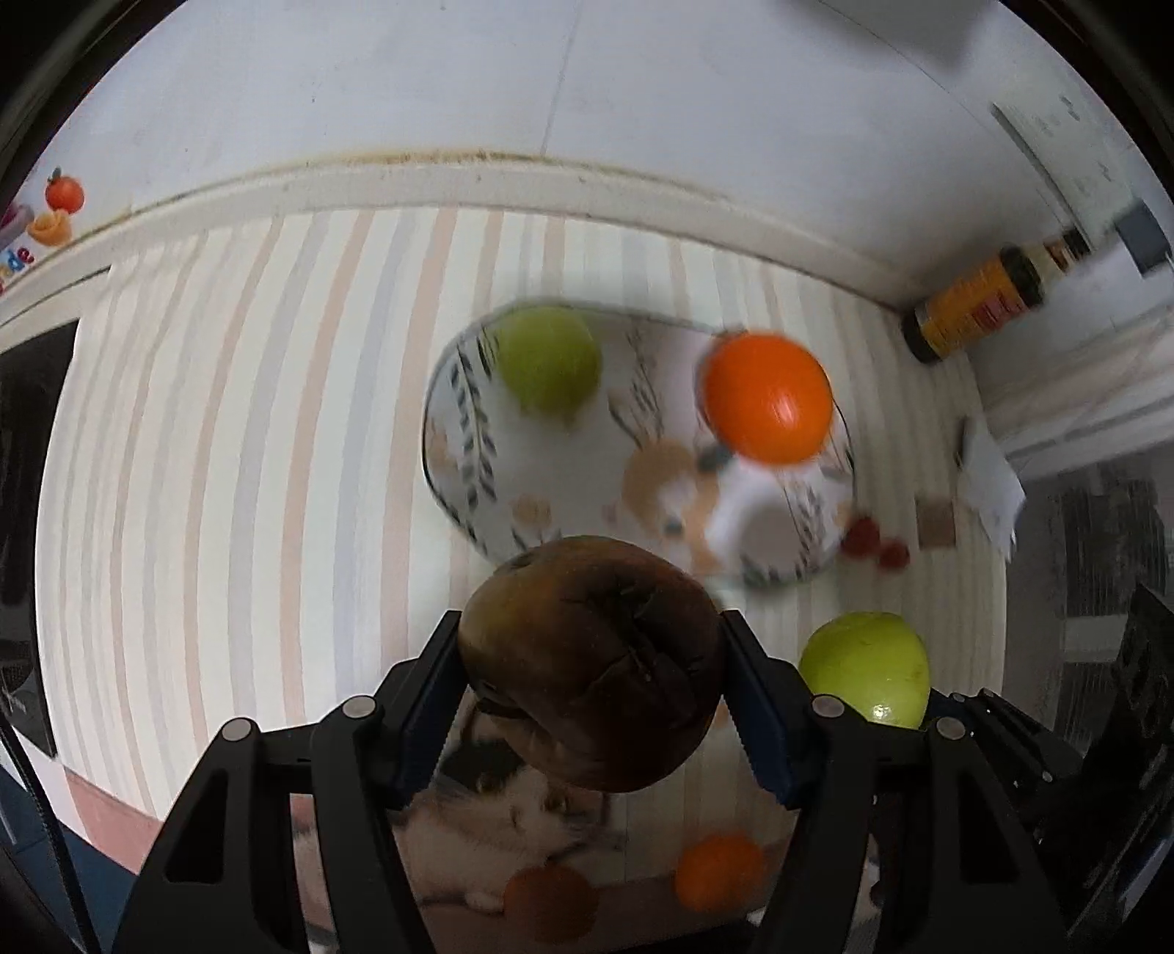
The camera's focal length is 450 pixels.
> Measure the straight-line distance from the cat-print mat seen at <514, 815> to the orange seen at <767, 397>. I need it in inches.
10.7 inches
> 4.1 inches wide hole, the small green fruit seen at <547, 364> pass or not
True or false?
true
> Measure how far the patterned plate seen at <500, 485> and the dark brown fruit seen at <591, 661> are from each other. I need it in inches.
6.5 inches
